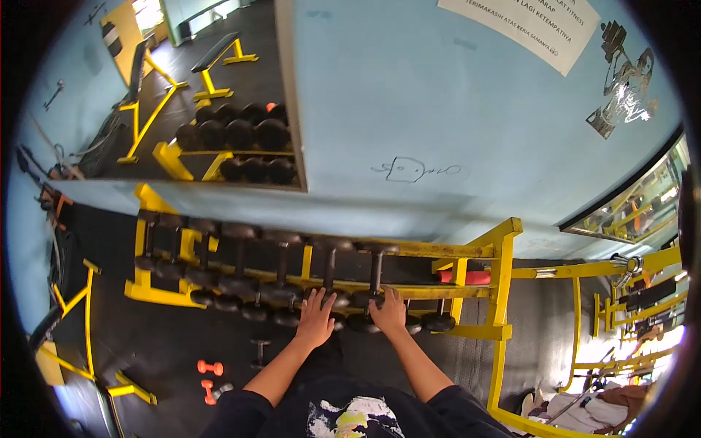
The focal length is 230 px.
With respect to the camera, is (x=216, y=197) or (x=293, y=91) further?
(x=216, y=197)

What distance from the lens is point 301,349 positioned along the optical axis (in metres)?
0.457

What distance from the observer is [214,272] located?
2.050 feet

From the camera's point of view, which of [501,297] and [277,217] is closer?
[501,297]

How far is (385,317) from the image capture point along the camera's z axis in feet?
1.721

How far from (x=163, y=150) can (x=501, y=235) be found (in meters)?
1.500

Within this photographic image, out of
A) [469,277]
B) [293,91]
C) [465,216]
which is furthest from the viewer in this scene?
[469,277]

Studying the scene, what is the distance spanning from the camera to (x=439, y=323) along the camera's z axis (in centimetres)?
96.5

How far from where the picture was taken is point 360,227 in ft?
3.662

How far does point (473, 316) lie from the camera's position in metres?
1.346

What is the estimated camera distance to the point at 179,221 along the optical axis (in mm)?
610

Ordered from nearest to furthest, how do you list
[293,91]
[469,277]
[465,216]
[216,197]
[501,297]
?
[293,91], [501,297], [465,216], [216,197], [469,277]

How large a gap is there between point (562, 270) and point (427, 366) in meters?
1.023

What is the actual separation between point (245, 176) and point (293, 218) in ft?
1.335

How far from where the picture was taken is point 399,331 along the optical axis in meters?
0.494

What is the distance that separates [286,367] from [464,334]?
90.7 cm

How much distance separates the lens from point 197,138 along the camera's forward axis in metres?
0.768

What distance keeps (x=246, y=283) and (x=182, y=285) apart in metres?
0.759

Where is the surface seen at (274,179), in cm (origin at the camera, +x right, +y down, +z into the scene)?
(-43.4, -24.0, 120.2)

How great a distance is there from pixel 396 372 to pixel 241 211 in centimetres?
107.1

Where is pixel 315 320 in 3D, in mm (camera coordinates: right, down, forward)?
(-93, 255, 534)

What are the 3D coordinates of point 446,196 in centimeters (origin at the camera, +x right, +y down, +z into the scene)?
(35.3, -9.5, 78.3)

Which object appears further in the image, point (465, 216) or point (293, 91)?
point (465, 216)
